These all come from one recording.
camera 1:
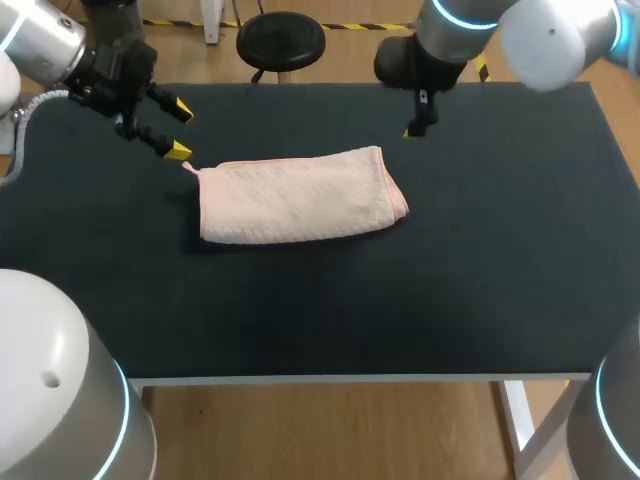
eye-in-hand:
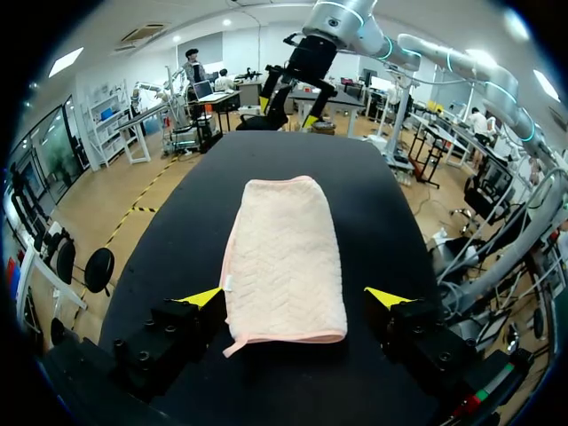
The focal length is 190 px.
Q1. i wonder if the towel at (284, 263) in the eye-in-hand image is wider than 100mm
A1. Yes

